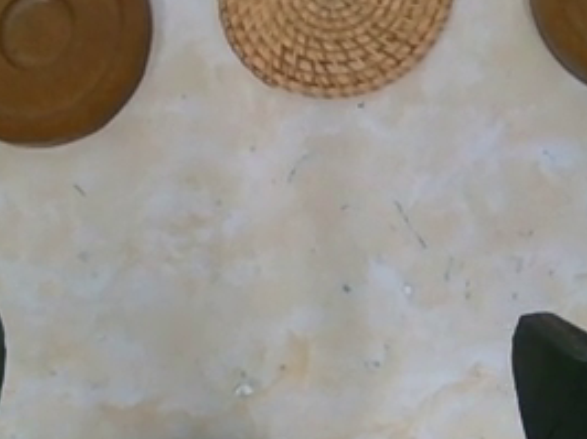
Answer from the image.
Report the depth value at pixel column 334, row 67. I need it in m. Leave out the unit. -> 0.383
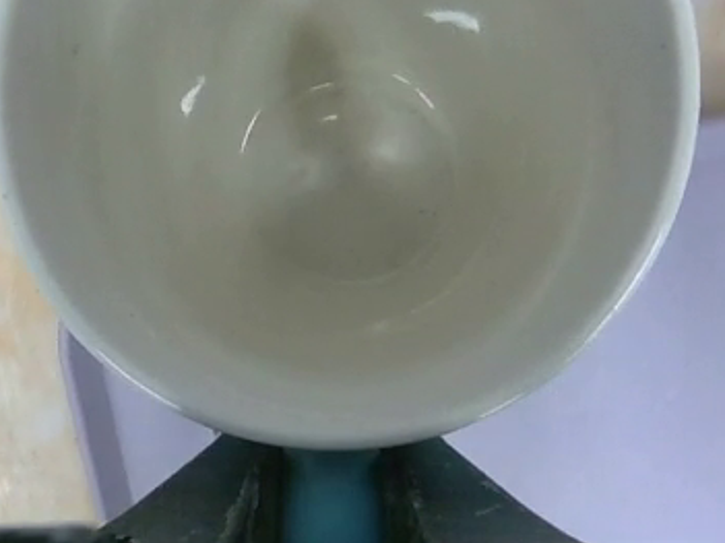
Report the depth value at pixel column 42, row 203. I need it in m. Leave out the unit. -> 0.093
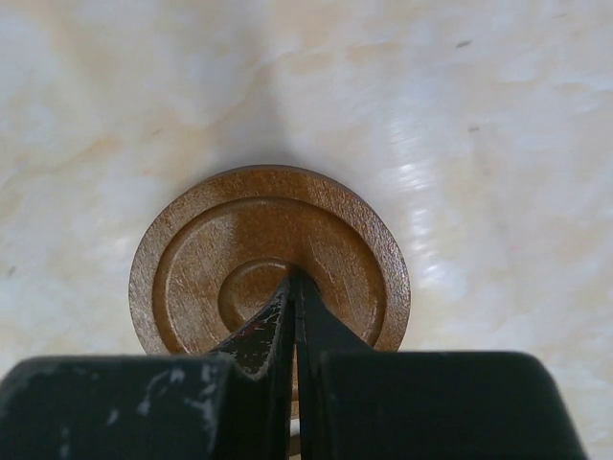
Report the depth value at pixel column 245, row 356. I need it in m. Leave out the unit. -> 0.074
